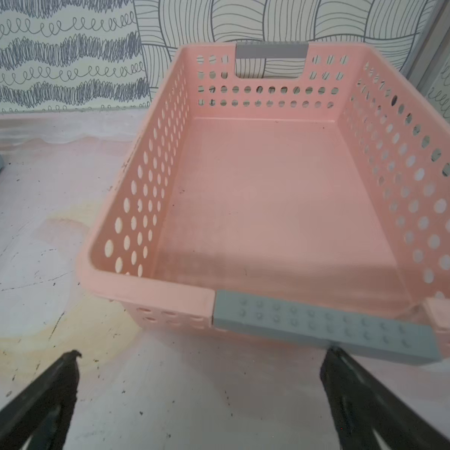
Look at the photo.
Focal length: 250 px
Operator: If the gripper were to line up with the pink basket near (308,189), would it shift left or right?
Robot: Right.
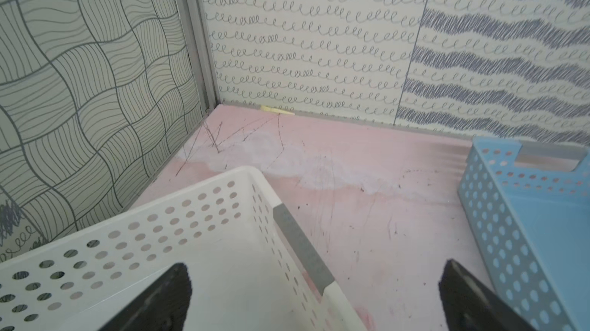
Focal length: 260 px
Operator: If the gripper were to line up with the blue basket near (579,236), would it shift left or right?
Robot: Right.
